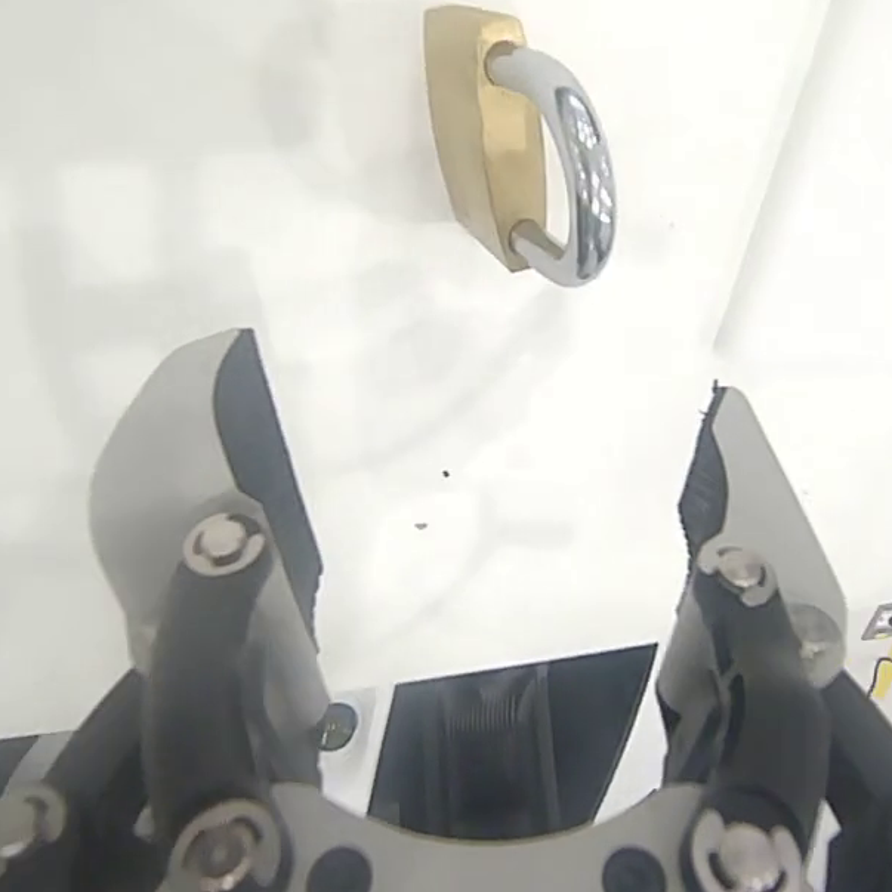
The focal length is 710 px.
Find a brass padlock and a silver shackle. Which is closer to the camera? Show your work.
Brass padlock: at (485, 135), depth ≈ 12.8 cm
Silver shackle: at (580, 169), depth ≈ 10.1 cm
Compare the depths: 10.1 < 12.8
Closer: silver shackle
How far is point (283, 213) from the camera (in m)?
0.149
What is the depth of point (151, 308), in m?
0.150
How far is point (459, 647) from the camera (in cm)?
24.6
